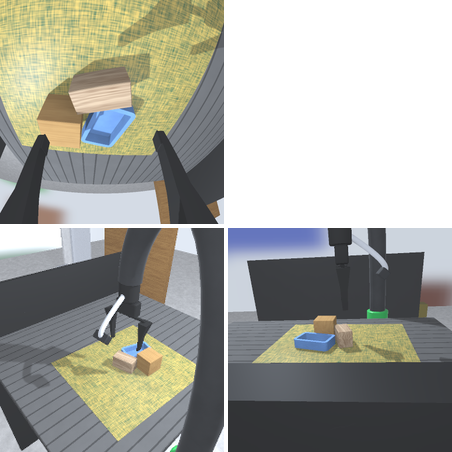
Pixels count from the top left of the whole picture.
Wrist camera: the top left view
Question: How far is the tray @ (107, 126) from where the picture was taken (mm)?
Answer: 265

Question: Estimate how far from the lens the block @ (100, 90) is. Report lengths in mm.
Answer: 157

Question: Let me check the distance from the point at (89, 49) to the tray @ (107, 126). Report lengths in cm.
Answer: 15.2

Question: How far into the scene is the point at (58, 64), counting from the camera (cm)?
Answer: 17.3

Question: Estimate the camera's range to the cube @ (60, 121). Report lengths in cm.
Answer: 16.7

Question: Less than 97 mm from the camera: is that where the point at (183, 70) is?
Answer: no

